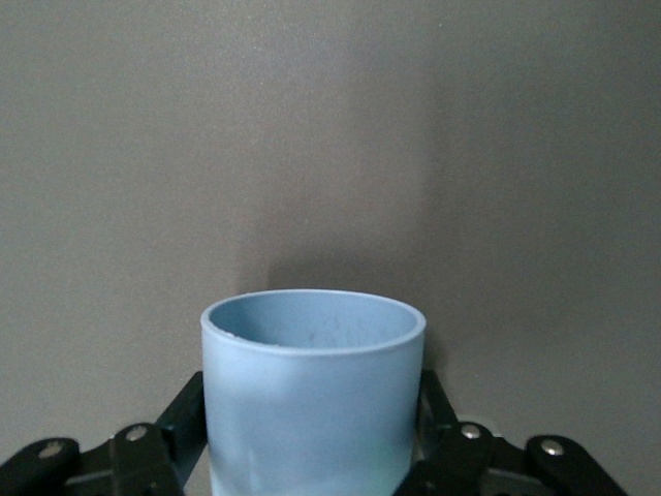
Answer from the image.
- the spot at (629, 319) camera range (cm): 17.0
- the spot at (434, 350) ↔ the spot at (460, 32) distance (cm): 14.0
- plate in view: N
